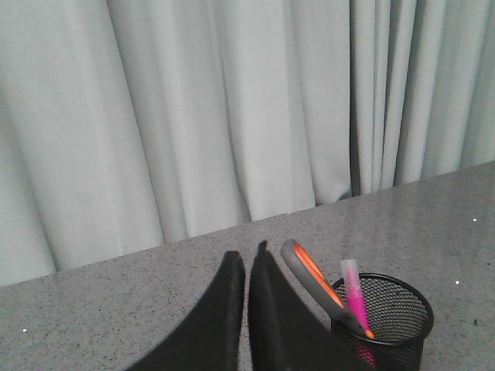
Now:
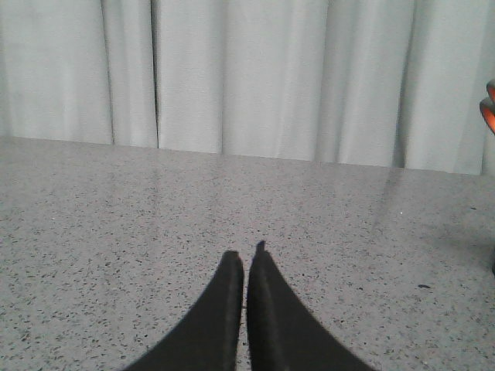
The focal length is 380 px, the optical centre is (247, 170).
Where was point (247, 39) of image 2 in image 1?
[44, 146]
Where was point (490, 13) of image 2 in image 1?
[289, 73]
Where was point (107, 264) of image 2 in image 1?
out of view
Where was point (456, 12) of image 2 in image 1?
[259, 77]
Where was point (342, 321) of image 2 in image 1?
out of view
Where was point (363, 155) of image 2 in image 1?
[209, 224]
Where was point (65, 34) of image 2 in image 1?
out of view
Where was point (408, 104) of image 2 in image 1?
[239, 163]
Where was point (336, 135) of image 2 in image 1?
[178, 212]
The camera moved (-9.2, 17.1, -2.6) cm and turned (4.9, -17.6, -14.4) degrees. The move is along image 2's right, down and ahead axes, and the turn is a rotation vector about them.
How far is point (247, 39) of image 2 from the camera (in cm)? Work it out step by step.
Same point in image 1: (44, 146)
Lens distortion: small
Without the rotation = (44, 146) rotated by (-4.9, 17.6, 14.4) degrees = (183, 148)
Shift in y = 148 - 39 = 109 px
Pixels from centre = 148 - 170 = -22 px
Depth = (focal length · move down - pixels from centre · move ahead) / shift = (380 · 17.1 - (-22) · (-2.6)) / 109 = (6498 - 57.2) / 109 = 6440.8 / 109 = 59.1 cm
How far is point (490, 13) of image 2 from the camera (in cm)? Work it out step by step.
Same point in image 1: (289, 73)
Lens distortion: small
Without the rotation = (289, 73) rotated by (-4.9, 17.6, 14.4) degrees = (434, 129)
Shift in y = 129 - 13 = 116 px
Pixels from centre = 129 - 170 = -41 px
Depth = (focal length · move down - pixels from centre · move ahead) / shift = (380 · 17.1 - (-41) · (-2.6)) / 116 = (6498 - 106.6) / 116 = 6391.4 / 116 = 55.1 cm
